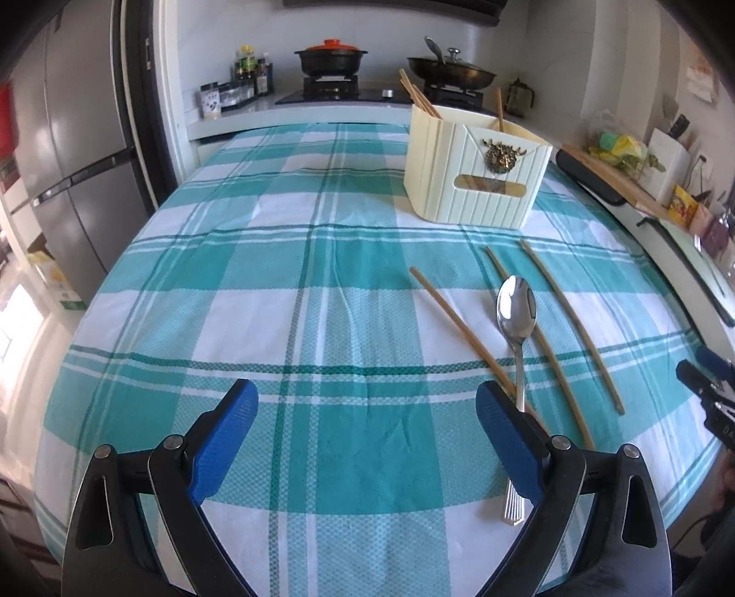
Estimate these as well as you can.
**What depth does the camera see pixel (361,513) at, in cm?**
roughly 12 cm

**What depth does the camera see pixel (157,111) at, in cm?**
roughly 46 cm

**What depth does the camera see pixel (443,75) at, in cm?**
roughly 67 cm

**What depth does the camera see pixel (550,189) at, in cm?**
roughly 45 cm

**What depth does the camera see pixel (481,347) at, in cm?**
roughly 20 cm

